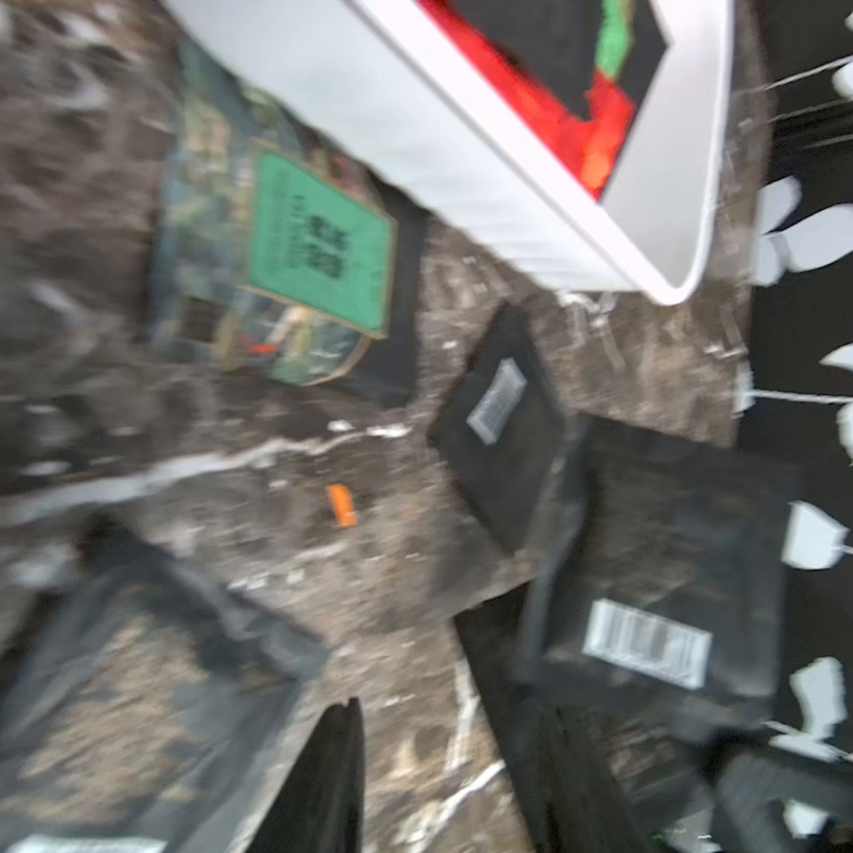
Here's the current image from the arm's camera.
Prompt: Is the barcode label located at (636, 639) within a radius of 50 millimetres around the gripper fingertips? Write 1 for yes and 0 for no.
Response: 0

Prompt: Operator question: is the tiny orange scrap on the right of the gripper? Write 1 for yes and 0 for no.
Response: 0

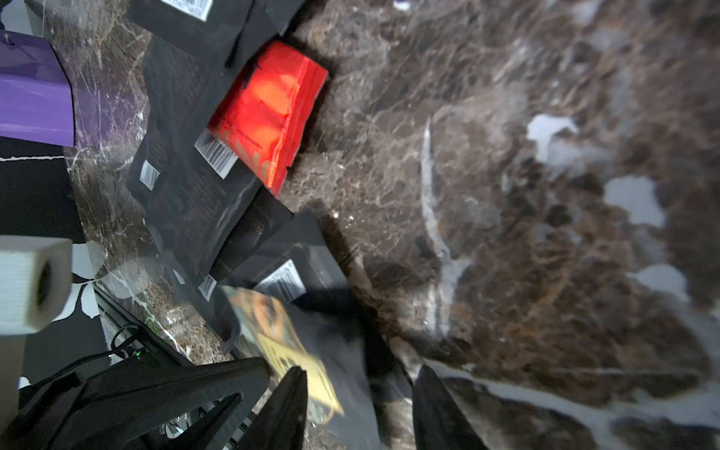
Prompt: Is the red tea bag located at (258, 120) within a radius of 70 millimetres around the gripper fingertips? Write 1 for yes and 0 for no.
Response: 0

